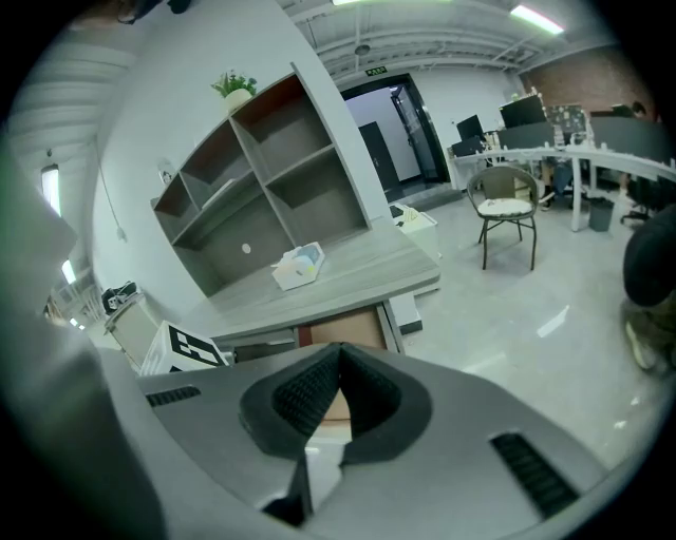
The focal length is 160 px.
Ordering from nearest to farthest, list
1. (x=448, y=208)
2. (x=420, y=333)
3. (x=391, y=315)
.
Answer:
(x=391, y=315) → (x=420, y=333) → (x=448, y=208)

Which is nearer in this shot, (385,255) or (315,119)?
(385,255)

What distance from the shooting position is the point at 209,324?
1.225 ft

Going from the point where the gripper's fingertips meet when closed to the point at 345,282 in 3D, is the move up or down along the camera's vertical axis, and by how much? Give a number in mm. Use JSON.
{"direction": "up", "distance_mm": 27}

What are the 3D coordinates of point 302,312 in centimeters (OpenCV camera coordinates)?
(-5.9, 7.3, 24.5)

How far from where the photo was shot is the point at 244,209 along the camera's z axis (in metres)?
0.590

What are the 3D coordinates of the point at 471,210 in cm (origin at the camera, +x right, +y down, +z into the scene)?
(196.6, -84.4, 190.0)

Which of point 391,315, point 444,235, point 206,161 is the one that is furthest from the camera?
point 444,235

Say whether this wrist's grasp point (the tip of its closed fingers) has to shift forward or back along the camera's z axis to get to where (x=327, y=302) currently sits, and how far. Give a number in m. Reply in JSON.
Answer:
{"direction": "forward", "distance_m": 0.137}

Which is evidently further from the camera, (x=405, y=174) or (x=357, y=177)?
(x=405, y=174)

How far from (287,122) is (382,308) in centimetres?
65.6

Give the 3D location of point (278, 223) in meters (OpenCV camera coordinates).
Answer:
(-0.249, -0.179, 0.613)

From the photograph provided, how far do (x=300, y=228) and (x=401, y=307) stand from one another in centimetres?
63.8

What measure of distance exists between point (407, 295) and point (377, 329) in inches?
20.99

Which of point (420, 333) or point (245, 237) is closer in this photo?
point (245, 237)

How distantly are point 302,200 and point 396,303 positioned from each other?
65.8 centimetres

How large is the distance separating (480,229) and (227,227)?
2237 millimetres

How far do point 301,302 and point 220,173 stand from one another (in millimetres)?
677

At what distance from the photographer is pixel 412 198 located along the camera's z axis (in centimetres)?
283.2

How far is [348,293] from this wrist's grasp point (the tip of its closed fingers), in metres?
0.135

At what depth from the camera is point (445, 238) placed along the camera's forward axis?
1576mm

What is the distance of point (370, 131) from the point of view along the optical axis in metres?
3.072

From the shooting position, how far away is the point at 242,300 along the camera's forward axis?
1.389 feet

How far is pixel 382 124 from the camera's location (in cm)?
286.4

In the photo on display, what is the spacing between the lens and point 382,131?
2937mm

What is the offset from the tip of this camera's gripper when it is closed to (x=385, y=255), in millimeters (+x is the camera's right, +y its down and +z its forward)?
(93, -74, 188)

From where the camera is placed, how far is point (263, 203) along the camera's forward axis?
0.576m
